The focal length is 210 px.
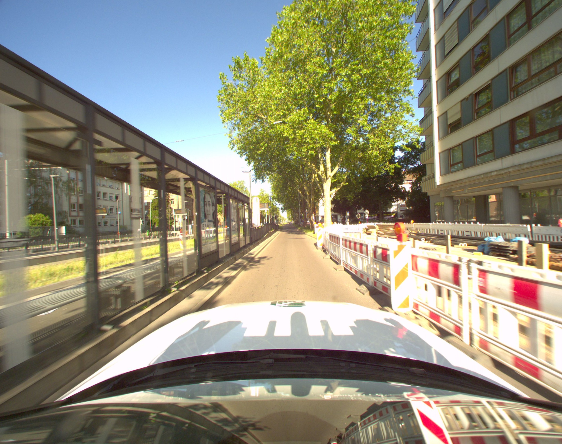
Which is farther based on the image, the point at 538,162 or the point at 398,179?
the point at 398,179

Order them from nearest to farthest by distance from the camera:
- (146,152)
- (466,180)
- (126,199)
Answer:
1. (146,152)
2. (466,180)
3. (126,199)

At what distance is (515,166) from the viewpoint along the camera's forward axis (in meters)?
10.7

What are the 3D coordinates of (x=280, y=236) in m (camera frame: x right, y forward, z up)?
(-0.55, 23.25, -1.72)

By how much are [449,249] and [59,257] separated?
19.4 metres

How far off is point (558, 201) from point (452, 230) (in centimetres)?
490

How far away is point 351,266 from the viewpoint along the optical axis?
19.3 feet

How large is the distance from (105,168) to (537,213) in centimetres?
2045

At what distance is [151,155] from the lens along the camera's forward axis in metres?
3.45

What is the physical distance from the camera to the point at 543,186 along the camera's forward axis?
474 inches

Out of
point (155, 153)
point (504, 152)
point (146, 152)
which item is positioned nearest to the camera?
point (146, 152)

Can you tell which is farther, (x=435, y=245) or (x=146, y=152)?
(x=435, y=245)

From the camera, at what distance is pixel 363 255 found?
4.91 m

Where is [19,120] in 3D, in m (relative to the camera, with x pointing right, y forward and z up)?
(-2.25, 1.78, 0.84)

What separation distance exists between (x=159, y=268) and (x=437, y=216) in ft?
80.7

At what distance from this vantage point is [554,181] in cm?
1061

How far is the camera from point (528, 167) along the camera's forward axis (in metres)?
10.3

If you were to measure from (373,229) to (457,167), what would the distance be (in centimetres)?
871

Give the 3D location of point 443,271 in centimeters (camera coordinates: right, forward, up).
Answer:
(214, 284, -68)

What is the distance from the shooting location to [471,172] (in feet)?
44.4

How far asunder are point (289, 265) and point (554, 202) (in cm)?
1556

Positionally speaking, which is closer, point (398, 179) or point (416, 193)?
point (398, 179)

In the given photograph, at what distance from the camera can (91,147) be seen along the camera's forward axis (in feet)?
8.01
